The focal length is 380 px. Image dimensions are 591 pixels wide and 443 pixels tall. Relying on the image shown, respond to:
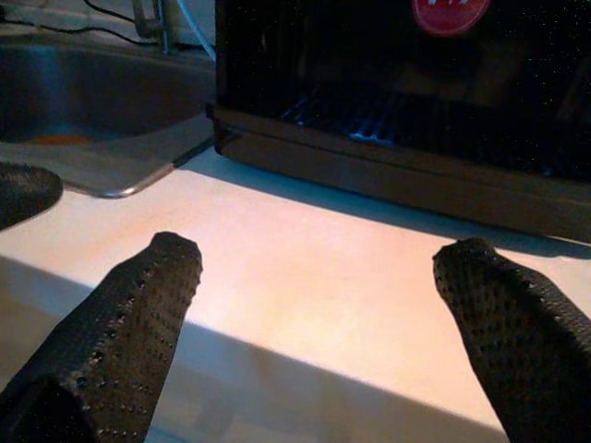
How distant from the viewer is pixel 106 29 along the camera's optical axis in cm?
72.1

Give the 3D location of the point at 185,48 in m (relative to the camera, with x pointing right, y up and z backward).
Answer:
(-0.200, 0.307, -0.684)

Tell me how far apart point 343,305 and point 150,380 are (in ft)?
0.41

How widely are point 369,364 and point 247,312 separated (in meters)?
0.06

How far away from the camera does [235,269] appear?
201mm

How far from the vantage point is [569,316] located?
0.212 feet

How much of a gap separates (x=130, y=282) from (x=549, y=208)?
0.25 m

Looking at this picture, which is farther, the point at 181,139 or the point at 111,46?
the point at 111,46

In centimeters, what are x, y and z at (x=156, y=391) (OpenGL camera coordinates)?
(-2.8, -3.6, -7.5)

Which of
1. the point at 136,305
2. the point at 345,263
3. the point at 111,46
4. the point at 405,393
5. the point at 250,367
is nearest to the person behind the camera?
the point at 136,305

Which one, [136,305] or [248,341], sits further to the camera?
[248,341]

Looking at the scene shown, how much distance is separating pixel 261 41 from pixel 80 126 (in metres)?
0.58

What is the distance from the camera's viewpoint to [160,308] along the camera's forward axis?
3.03 inches

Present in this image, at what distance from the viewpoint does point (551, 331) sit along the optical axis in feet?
0.21

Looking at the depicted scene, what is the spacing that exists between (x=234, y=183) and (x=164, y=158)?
0.06 m

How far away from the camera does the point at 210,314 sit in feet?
0.57

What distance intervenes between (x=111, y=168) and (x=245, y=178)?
0.10 meters

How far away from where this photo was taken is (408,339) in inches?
6.76

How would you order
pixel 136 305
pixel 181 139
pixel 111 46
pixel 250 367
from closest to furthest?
1. pixel 136 305
2. pixel 250 367
3. pixel 181 139
4. pixel 111 46

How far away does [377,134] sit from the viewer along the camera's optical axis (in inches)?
9.92

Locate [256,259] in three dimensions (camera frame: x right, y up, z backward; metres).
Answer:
(-0.021, -0.025, -0.209)

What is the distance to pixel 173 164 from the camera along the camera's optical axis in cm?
28.8

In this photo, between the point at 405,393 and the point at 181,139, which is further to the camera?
the point at 181,139
